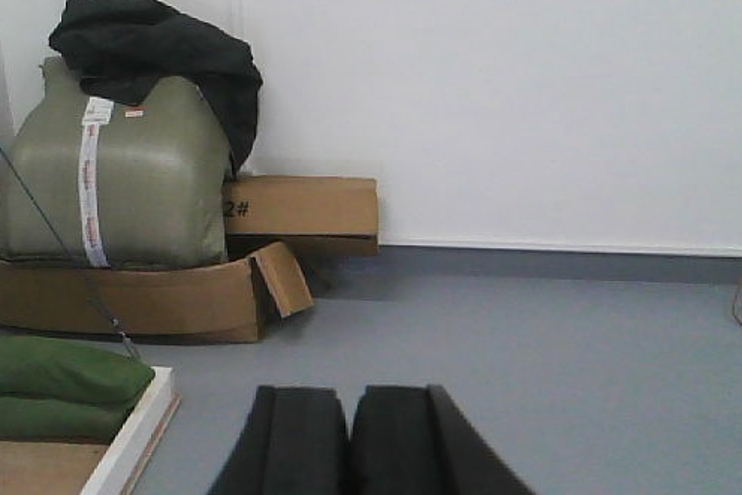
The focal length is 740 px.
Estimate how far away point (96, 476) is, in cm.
136.2
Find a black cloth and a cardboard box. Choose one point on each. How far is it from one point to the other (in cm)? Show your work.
Black cloth: pixel (126, 42), depth: about 201.0 cm
Cardboard box: pixel (219, 304), depth: about 196.1 cm
Gap across the image: about 75.0 cm
Depth gap = 201.0 - 196.1 = 4.9 cm
Distance = sqrt(gap across the image^2 + depth gap^2) = sqrt(75.0^2 + 4.9^2) = 75.2 cm
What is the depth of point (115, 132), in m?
1.95
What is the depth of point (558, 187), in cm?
235.9
